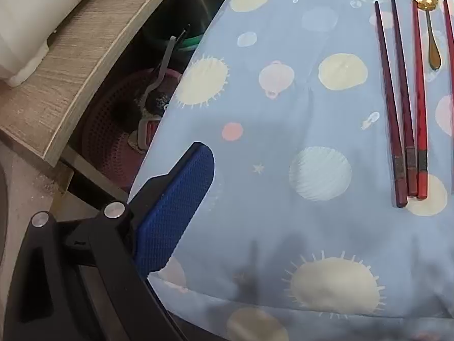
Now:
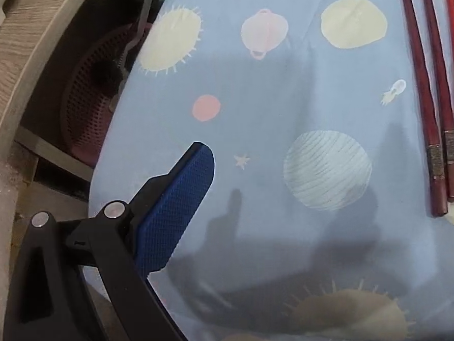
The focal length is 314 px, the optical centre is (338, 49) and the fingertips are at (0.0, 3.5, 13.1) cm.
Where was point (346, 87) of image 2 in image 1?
[336, 117]
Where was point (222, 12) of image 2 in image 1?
[243, 62]
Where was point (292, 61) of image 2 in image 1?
[297, 99]
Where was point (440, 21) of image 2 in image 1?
[408, 68]
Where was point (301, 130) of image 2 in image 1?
[302, 147]
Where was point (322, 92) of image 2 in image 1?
[318, 121]
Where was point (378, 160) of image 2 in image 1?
[358, 167]
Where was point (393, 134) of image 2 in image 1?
[369, 149]
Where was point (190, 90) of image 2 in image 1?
[220, 119]
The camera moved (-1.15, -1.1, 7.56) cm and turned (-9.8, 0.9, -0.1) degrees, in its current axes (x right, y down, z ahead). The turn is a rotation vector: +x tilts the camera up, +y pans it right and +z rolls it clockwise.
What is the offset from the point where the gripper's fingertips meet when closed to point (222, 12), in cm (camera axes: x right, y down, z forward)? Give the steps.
Match in image 1: (243, 62)
Lens distortion: too large to triangulate
Depth ≈ 23.3 cm
Right of the camera ≈ -9.1 cm
Down from the camera ≈ -2.9 cm
Offset = (right, down, depth) - fingertips = (-9.1, -2.9, 23.3) - (0.0, 3.5, 13.1) = (-9.1, -6.4, 10.2) cm
Between the fingers? no
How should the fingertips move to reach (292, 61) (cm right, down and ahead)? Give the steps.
Match in image 1: (297, 99)
Lens distortion: small
With the camera's turn undone = (297, 99) rotated by (9.8, -0.9, 0.1) degrees = (292, 45)
Disparity in y = 45 - 61 = -16 px
Pixels from centre = 45 - 49 = -4 px
Depth = (focal length × move down - pixels from centre × move ahead) / disparity = (314 × (-1.1) - (-4) × 7.56) / (-16) = (-345.4 - (-30.24)) / (-16) = -315.16 / (-16) = 19.7 cm
Right of the camera = (x - centre x) × depth / focal length = (292 - 338) × 19.7 / 314 = -2.9 cm
Down from the camera = (y - centre y) × depth / focal length = (61 - 49) × 19.7 / 314 = 0.8 cm
Offset = (right, down, depth) - fingertips = (-2.9, 0.8, 19.7) - (0.0, 3.5, 13.1) = (-2.9, -2.7, 6.6) cm
Between the fingers? no
